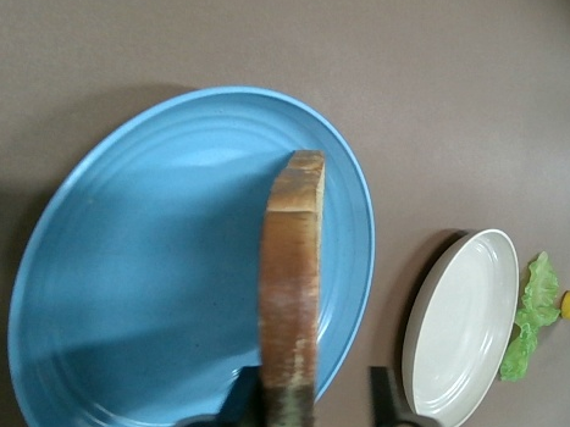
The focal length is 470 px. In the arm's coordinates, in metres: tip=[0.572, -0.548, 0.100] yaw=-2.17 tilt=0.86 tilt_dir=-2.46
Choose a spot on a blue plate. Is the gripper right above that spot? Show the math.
Blue plate: pixel (134, 321)
Where the gripper would land: (171, 303)
Gap right in the picture ≈ -0.019 m
Gap up in the picture ≈ -0.002 m
Picture right, in the arm's axes = (cos(yaw), sin(yaw)) = (cos(-2.17), sin(-2.17)) = (-0.564, -0.826)
Picture up, in the arm's axes = (-sin(yaw), cos(yaw)) = (0.826, -0.564)
Move = gap right × picture right + gap up × picture up = -0.019 × (-0.564, -0.826) + (-0.002) × (0.826, -0.564) = (0.009, 0.017) m
Target = tip + move = (0.572, -0.548) + (0.009, 0.017) = (0.581, -0.531) m
Distance to move = √(0.009² + 0.017²) = 0.019 m
Lined up (within 0.02 m)? 0.019 < 0.02, so yes
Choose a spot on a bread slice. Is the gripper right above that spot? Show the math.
Bread slice: pixel (288, 284)
Where the gripper would land: (171, 303)
Gap right in the picture ≈ -0.015 m (measured in the arm's xy plane; from this camera angle, the point appears right of the landing spot)
Gap up in the picture ≈ 0.049 m
Picture right, in the arm's axes = (cos(yaw), sin(yaw)) = (cos(-2.17), sin(-2.17)) = (-0.564, -0.826)
Picture up, in the arm's axes = (-sin(yaw), cos(yaw)) = (0.826, -0.564)
Move = gap right × picture right + gap up × picture up = -0.015 × (-0.564, -0.826) + 0.049 × (0.826, -0.564) = (0.049, -0.015) m
Target = tip + move = (0.572, -0.548) + (0.049, -0.015) = (0.621, -0.563) m
Distance to move = √(0.049² + (-0.015)²) = 0.051 m
Lined up (within 0.02 m)? 0.051 ≥ 0.02, so no
